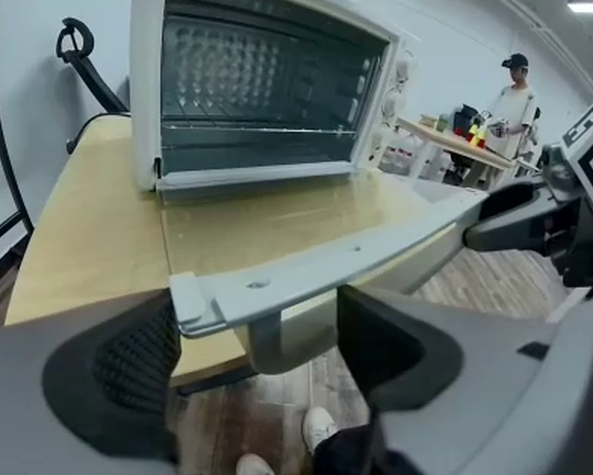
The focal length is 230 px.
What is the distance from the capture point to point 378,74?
11.45 inches

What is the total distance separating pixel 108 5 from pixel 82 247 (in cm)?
154.9

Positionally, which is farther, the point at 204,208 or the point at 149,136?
the point at 204,208

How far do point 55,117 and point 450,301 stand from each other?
2350 mm

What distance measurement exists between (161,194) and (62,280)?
0.503 feet

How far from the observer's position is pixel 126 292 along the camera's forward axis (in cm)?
16.2

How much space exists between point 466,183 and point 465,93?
141.4 centimetres

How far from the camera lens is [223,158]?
267 mm

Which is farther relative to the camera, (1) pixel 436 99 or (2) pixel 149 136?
(1) pixel 436 99

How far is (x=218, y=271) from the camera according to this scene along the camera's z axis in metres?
0.207

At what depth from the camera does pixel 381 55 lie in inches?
10.75

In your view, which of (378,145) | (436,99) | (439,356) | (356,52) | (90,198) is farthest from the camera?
(436,99)

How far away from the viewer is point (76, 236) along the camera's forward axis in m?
0.173

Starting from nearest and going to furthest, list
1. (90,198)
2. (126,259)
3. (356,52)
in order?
(126,259)
(90,198)
(356,52)

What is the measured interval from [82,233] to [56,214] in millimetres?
55

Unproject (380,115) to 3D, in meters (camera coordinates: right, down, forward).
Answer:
(0.147, -0.195, 0.339)

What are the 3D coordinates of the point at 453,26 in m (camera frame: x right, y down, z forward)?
(2.408, -2.740, 2.076)

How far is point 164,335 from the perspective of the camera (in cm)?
7.2

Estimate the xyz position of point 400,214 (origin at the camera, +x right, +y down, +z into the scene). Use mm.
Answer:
(172, -33, 372)

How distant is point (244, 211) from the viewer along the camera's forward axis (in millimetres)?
277

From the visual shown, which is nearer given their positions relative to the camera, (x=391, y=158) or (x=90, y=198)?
(x=90, y=198)

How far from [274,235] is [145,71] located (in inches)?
8.50

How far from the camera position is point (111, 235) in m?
0.191
